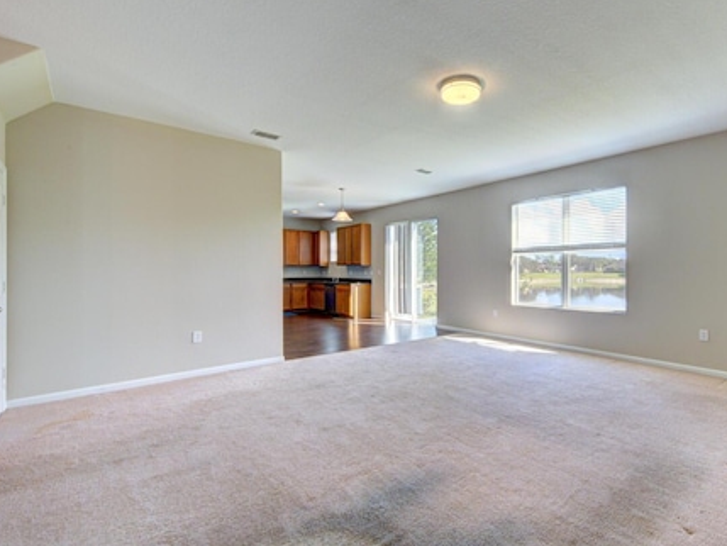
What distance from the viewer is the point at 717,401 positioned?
3158mm

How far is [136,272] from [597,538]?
168 inches

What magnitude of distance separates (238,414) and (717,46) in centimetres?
415

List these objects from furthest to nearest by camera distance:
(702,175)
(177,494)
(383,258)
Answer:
(383,258), (702,175), (177,494)

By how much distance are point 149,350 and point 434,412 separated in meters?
2.86

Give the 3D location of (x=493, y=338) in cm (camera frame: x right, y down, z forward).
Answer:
(207, 100, 637)

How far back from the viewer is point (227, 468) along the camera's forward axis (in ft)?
8.47

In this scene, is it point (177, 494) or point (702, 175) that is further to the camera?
point (702, 175)

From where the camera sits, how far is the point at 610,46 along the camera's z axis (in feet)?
7.76

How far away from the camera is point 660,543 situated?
1.61m

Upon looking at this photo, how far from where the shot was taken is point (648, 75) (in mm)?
2691

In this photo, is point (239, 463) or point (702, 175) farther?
point (702, 175)

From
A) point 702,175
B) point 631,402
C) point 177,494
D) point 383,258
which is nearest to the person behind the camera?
point 177,494

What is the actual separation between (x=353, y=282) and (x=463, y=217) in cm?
380

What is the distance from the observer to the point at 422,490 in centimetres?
217

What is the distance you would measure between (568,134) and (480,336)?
352 cm

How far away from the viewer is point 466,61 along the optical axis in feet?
8.83

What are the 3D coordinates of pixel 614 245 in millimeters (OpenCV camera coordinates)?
(3102, -345, 4784)

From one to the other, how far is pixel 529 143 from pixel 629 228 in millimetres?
1611

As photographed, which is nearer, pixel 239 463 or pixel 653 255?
pixel 239 463

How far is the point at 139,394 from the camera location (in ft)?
13.6

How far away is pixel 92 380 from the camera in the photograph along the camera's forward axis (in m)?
4.20

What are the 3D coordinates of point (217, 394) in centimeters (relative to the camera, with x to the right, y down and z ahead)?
(-124, 106, 404)
